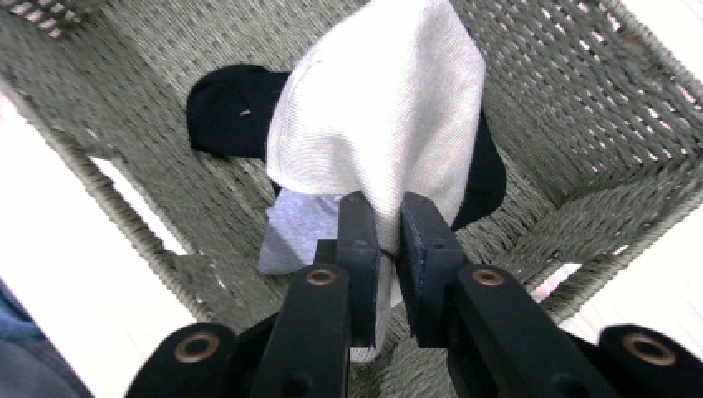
Give me the range from the camera to the white cloth at x=390, y=125. Roughly is fine. Use a full sentence.
The white cloth at x=390, y=125 appears at a camera distance of 10 centimeters.

Does the grey sock at x=300, y=224 lie beyond 12 centimeters of the camera? Answer yes or no.
yes

Let me know the depth of the basket floor at x=150, y=141. Roughly is fine. Use a full sentence.
Along the camera's viewing axis, the basket floor at x=150, y=141 is 30 centimeters out.

What distance separates the black garment at x=227, y=108 from the camera? Roughly is fine. Use a full sentence.
As far as I can tell, the black garment at x=227, y=108 is 28 centimeters from the camera.

Find which of the point at x=403, y=161 and the point at x=22, y=252 lies farther from the camera. Use a full sentence.
When the point at x=403, y=161 and the point at x=22, y=252 are compared by camera distance, the farther is the point at x=22, y=252.

camera to the point at x=164, y=95 distance pls
Roughly is fine. Tell me briefly.
The depth at the point at x=164, y=95 is 30 centimeters.

Now determine: the point at x=191, y=256 or the point at x=461, y=271, which is farther from the camera? Use a full sentence.
Of the two, the point at x=191, y=256 and the point at x=461, y=271, the farther is the point at x=191, y=256.

